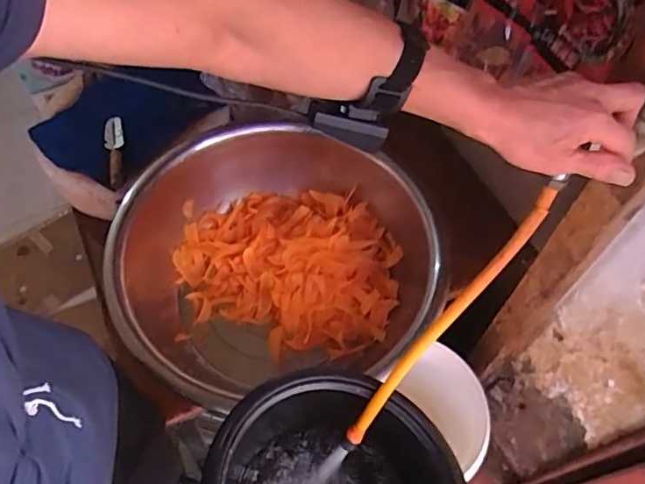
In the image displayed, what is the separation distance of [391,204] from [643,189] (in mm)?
457

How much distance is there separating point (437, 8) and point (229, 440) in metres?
0.778

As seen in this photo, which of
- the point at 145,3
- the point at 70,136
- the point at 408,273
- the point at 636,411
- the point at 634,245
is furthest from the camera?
the point at 70,136

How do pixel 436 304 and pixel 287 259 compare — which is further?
pixel 287 259

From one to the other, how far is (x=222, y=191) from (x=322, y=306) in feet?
1.158

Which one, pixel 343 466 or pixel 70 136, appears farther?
pixel 70 136

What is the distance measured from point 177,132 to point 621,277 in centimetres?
84.2

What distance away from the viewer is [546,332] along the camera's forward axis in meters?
0.952

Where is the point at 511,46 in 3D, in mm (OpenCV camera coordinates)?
(287, -300, 843)

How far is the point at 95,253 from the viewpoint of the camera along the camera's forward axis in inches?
41.58

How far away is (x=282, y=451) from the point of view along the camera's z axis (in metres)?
0.724

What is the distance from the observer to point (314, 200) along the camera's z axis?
3.470 ft

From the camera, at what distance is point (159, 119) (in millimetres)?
1111

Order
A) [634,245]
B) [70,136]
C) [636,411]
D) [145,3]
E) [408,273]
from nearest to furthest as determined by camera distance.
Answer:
[145,3], [634,245], [636,411], [408,273], [70,136]

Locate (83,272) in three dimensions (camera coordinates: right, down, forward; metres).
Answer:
(-0.795, 0.101, 1.737)

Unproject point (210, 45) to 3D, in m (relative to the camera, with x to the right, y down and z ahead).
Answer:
(-0.077, -0.136, 0.367)

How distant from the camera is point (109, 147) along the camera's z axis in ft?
3.465

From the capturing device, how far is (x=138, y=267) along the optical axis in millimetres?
1105

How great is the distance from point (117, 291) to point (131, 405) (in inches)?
8.65

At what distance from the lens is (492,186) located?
113.0cm

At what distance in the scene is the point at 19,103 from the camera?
1.913m

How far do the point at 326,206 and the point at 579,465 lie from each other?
0.637m

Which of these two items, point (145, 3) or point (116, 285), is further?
point (116, 285)
